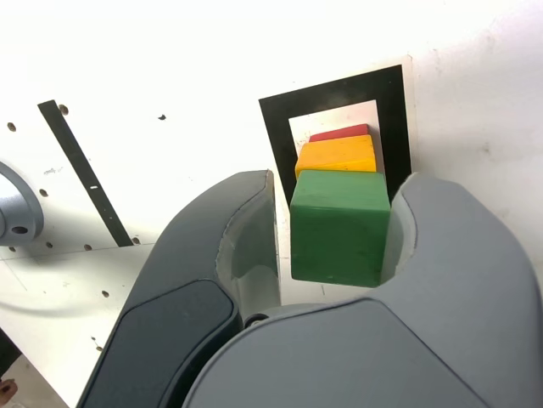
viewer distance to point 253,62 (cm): 22.7
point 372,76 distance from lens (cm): 21.6
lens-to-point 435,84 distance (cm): 21.0
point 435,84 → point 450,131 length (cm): 3.4
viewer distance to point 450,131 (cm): 22.1
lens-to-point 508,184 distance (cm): 23.0
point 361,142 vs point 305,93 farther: point 305,93
